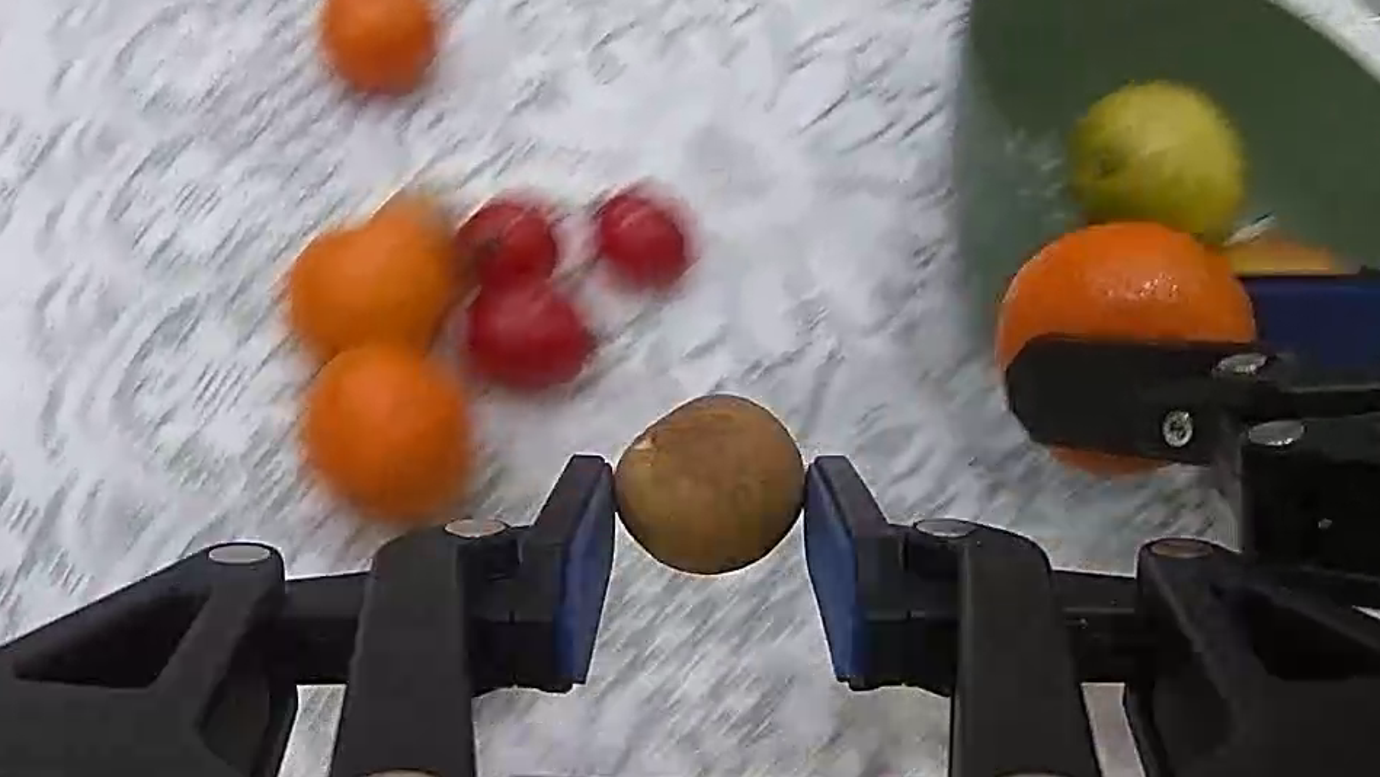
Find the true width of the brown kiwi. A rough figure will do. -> around 3 cm
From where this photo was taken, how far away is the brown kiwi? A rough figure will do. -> around 14 cm
